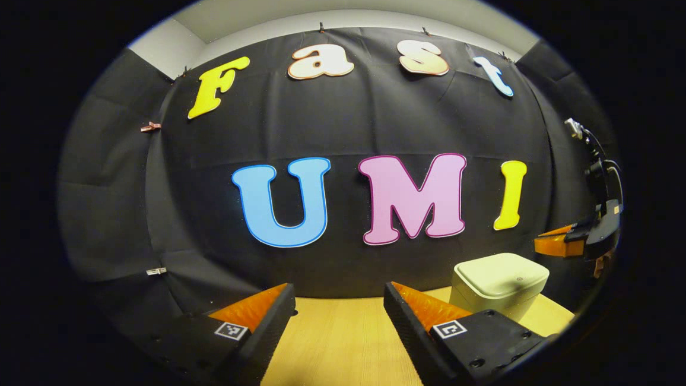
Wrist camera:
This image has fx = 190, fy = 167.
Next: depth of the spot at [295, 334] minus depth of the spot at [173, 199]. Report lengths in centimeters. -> -9.1 cm
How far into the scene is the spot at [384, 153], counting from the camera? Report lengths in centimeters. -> 54.3 cm
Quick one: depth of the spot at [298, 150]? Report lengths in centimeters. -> 54.0 cm
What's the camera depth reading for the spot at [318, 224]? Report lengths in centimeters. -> 56.3 cm
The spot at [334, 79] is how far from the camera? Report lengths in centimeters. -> 53.2 cm
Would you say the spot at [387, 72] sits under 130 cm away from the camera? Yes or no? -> yes
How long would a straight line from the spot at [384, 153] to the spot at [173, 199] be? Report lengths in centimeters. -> 80.6 cm
